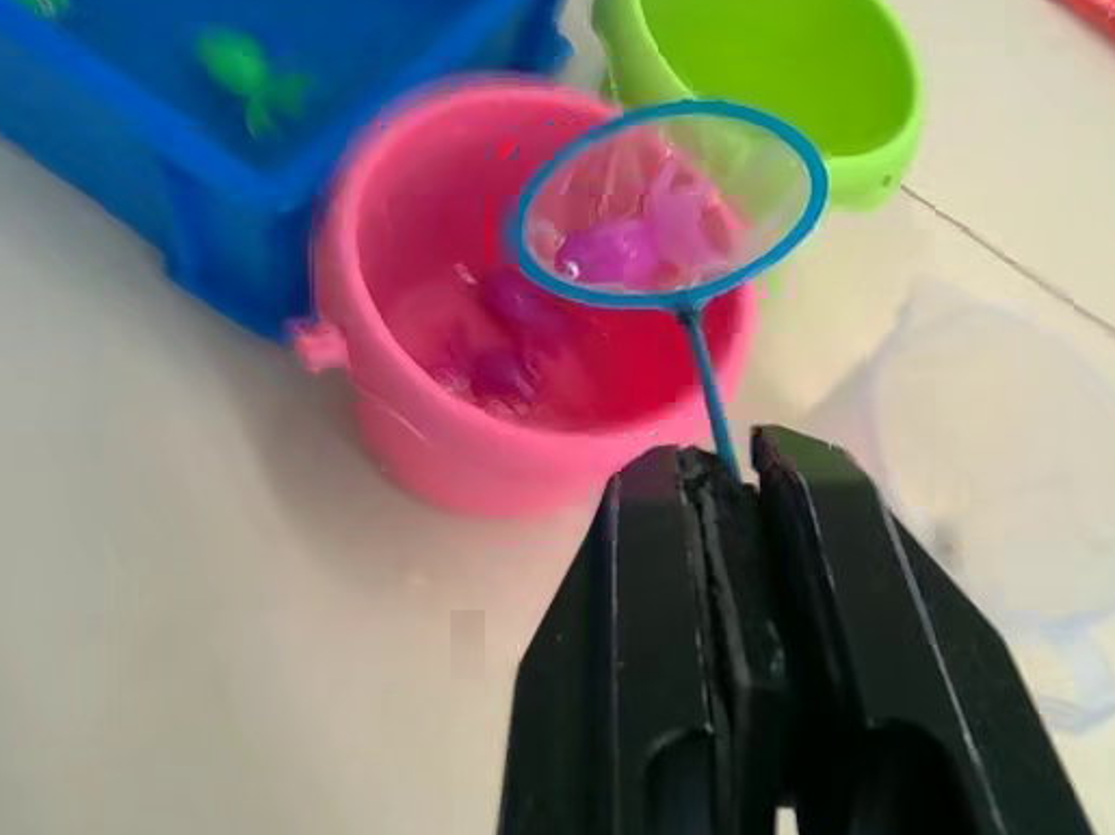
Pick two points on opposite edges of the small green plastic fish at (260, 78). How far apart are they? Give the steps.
True span ≈ 3.7 cm
Endpoints: (224, 28), (287, 116)
Span in the image = sqrt((287 - 224)^2 + (116 - 28)^2) = 108 px
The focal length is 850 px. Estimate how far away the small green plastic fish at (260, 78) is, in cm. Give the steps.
Depth = focal length * true span / span in the image = 850 * 3.7 / 108 = 29.1 cm
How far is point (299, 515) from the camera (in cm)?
23.5
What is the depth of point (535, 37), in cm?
27.8
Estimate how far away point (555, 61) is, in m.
0.30
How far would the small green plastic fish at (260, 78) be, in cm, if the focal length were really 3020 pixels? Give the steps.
Depth = focal length * true span / span in the image = 3020 * 3.7 / 108 = 103.5 cm
